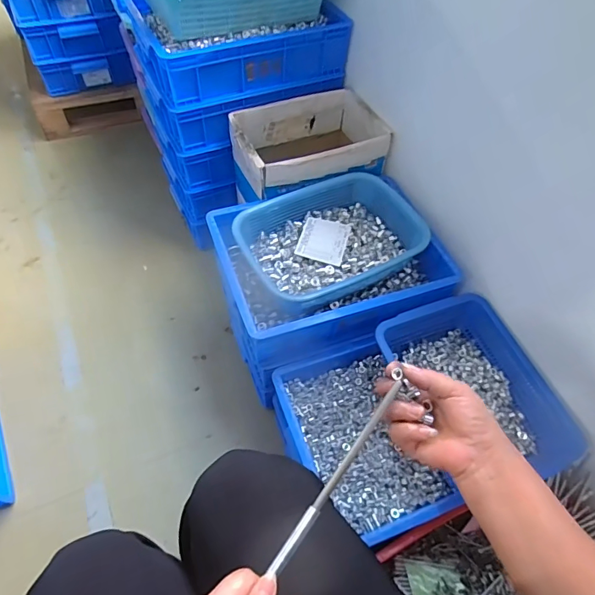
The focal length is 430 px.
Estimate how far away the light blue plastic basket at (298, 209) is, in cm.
83.9
